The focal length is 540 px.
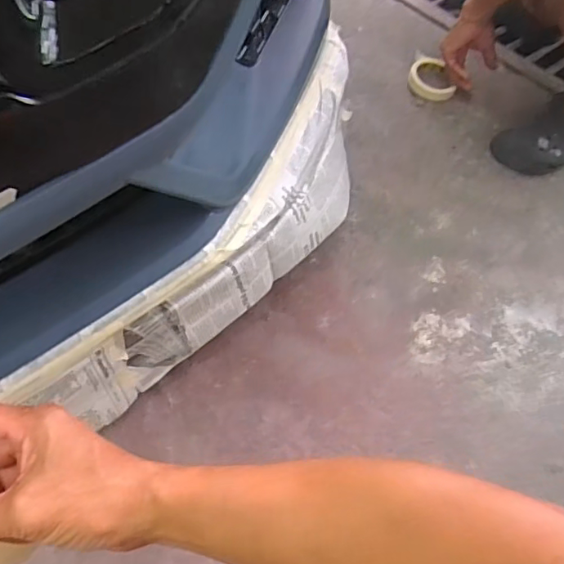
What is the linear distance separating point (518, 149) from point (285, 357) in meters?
0.537

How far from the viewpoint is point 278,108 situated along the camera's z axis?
2.170 ft

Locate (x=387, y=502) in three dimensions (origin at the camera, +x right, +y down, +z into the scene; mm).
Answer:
(54, 111, 273)

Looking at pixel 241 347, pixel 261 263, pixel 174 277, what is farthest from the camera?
pixel 241 347

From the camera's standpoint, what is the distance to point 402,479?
27.7 cm

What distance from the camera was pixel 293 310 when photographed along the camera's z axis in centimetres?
77.8

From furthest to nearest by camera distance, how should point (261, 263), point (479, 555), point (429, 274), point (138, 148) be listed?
point (429, 274) > point (261, 263) > point (138, 148) > point (479, 555)

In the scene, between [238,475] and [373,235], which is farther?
[373,235]

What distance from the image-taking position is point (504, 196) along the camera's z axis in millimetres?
905

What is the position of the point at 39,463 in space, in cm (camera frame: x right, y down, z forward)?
(-14.0, 10.5, 31.2)

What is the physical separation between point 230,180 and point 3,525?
38.8 centimetres

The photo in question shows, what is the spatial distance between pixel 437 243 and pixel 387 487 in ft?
2.052

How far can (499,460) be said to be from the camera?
0.665 metres

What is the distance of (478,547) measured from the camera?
250mm

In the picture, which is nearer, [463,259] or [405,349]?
[405,349]

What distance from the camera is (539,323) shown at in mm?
780

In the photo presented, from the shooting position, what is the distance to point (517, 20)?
1159mm

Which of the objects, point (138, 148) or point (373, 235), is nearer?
point (138, 148)

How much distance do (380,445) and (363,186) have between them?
430 millimetres

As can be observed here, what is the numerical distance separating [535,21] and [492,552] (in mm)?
1191

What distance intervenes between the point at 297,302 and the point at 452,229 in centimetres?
28.3

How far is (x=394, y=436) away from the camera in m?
0.689

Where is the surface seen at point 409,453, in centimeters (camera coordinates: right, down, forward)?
(15.9, 21.4, 67.7)
